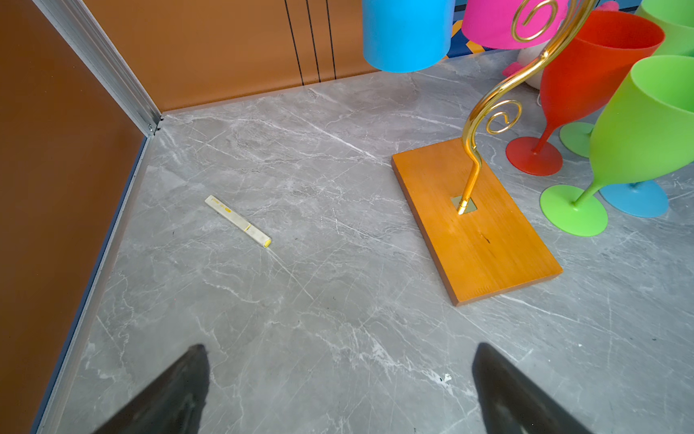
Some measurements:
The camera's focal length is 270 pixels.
(1) Tell me the distance from the camera to the point at (156,57).
(A) 1710 mm
(B) 926 mm
(C) 271 mm
(D) 501 mm
Solution: D
(2) Tell me the distance from the camera to the point at (360,163).
(A) 96 mm
(B) 430 mm
(C) 204 mm
Solution: B
(3) Tell me the distance from the camera to the point at (120,162).
(A) 493 mm
(B) 235 mm
Solution: A
(4) Tell me the distance from the camera to the point at (355,131).
(A) 2059 mm
(B) 472 mm
(C) 4302 mm
(D) 985 mm
Solution: B
